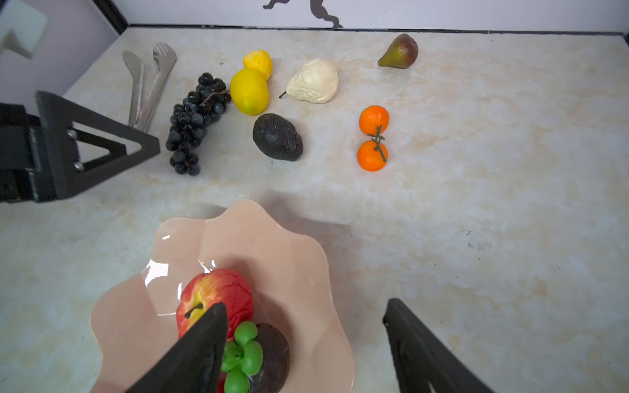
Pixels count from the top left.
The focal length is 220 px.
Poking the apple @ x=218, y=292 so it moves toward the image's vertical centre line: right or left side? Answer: left
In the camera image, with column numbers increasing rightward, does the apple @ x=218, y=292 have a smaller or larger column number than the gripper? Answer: smaller
